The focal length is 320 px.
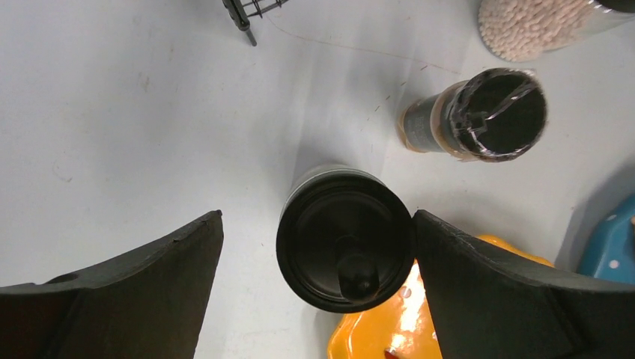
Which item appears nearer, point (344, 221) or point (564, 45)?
point (344, 221)

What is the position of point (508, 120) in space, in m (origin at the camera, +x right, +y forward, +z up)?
(0.082, 0.139, 0.026)

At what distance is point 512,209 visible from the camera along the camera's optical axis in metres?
0.252

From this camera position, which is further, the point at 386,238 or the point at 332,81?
the point at 332,81

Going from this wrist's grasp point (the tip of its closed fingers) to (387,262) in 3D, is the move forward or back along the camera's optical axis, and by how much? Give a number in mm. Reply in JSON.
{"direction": "back", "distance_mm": 18}

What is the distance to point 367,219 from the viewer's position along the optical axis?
12.8cm

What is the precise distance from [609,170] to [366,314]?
22.3 cm

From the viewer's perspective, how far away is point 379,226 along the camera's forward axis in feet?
0.421

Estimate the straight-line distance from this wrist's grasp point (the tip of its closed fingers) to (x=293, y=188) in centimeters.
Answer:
9.8

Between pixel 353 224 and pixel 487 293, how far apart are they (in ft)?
0.183

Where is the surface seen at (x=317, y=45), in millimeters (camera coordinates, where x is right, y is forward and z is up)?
(-1, 237, 99)

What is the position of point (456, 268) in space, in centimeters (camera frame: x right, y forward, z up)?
(4.3, 10.1, -2.8)

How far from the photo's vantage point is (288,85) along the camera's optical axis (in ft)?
0.783

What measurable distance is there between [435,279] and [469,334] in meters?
0.027

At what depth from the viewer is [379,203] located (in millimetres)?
127

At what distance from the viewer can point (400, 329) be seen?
252 mm

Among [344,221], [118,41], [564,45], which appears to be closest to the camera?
[344,221]

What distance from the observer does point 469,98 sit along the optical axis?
139mm

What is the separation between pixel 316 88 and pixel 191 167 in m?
0.111

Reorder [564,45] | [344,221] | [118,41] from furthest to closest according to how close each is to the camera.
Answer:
[118,41] > [564,45] > [344,221]

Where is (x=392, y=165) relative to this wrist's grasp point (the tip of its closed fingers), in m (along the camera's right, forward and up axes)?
(0.057, 0.097, 0.030)

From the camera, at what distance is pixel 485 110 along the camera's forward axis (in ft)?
0.456

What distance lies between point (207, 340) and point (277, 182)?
13.9 cm

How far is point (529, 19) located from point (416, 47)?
0.234 feet

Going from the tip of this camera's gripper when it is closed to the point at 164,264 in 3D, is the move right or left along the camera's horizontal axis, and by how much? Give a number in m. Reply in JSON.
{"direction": "left", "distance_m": 0.044}

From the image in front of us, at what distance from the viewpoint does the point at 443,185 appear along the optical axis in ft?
0.817

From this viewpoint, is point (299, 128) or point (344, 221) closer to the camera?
point (344, 221)
